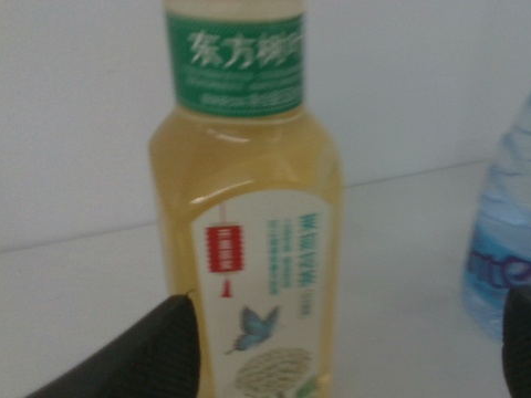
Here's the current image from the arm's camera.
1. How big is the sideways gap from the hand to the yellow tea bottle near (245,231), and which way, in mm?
32 mm left.
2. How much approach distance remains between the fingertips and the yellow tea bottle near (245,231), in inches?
About 1.8 in.
